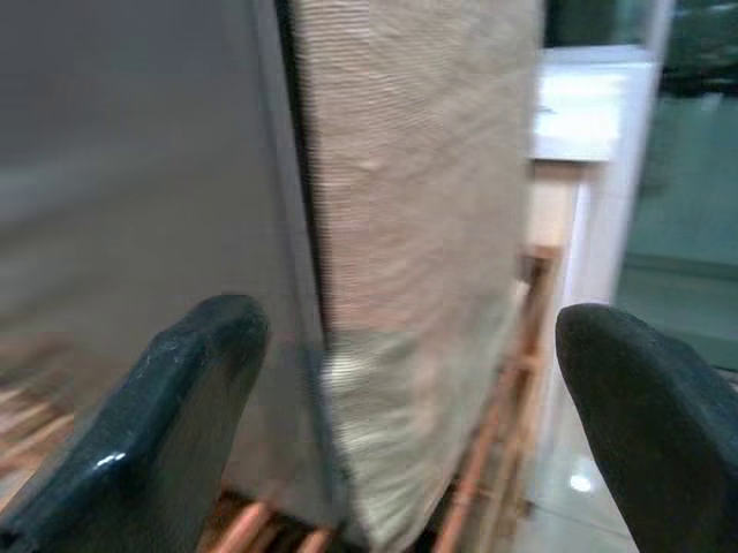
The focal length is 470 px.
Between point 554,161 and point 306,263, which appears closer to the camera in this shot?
point 306,263

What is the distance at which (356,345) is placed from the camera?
8.32 inches

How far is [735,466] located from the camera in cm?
5.5

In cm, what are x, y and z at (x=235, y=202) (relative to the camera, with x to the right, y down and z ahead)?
(-5.6, -3.5, 19.9)

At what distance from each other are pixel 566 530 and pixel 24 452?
92.9 centimetres

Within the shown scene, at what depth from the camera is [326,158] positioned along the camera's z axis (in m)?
0.174

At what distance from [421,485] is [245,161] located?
191 mm

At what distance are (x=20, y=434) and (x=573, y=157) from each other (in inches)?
26.64

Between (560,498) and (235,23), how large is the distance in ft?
3.546

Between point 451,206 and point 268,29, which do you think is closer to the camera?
point 268,29

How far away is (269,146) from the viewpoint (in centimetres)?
17.8

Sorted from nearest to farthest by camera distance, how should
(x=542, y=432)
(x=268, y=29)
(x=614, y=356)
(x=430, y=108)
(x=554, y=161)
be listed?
(x=614, y=356), (x=268, y=29), (x=430, y=108), (x=554, y=161), (x=542, y=432)

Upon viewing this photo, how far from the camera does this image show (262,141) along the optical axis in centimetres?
17.8

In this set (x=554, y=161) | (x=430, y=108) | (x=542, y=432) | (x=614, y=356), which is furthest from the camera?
(x=542, y=432)

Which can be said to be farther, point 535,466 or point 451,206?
point 535,466

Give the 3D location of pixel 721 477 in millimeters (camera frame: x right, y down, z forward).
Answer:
(43, 24, 57)

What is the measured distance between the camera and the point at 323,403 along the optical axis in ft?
0.753

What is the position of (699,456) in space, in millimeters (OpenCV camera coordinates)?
(43, 22, 60)

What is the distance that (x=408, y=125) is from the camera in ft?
0.620

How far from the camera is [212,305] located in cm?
8.8

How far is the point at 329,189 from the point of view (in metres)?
0.179

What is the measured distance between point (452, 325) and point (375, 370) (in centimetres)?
7.1

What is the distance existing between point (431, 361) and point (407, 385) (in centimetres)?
2.3
